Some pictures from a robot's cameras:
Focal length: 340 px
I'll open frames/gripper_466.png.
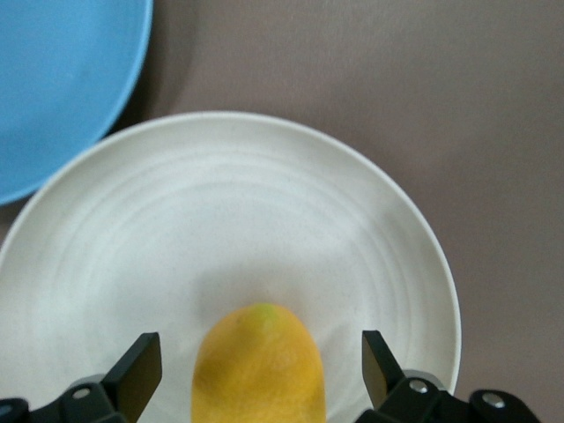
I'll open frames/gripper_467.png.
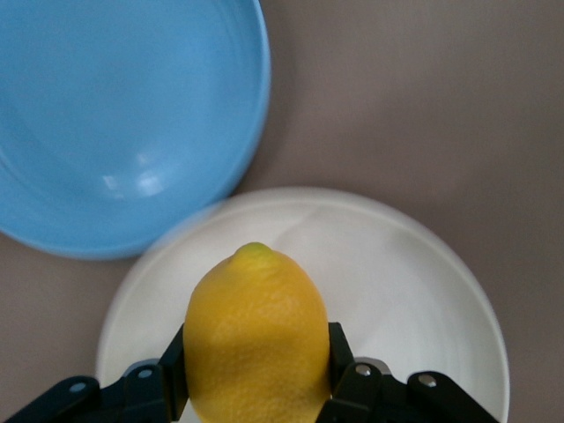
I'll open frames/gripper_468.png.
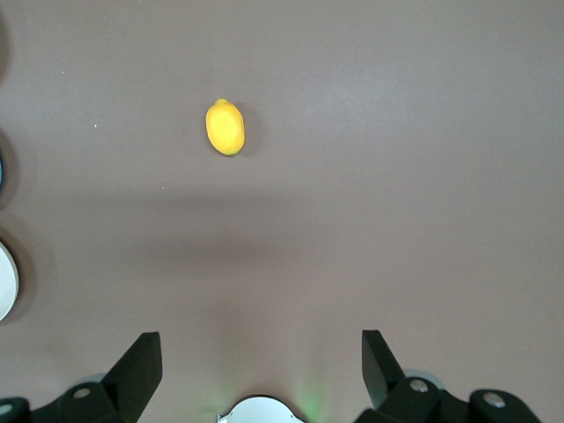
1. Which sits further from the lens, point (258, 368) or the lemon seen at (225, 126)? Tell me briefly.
The more distant is point (258, 368).
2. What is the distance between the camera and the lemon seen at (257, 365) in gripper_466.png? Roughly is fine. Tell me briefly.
Around 15 centimeters.
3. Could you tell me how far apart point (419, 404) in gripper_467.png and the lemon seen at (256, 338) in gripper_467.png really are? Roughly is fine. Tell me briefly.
The distance is about 5 centimeters.
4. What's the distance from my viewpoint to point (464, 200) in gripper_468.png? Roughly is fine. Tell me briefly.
61 centimeters, roughly.
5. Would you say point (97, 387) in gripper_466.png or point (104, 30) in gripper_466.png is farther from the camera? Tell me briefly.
I'd go with point (104, 30) in gripper_466.png.
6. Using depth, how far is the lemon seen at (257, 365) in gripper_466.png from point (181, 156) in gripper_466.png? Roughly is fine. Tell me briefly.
Best guess: 10 centimeters.
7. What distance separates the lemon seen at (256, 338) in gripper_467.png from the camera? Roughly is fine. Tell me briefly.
Its depth is about 12 centimeters.
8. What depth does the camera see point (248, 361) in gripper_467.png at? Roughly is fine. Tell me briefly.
It's roughly 12 centimeters from the lens.
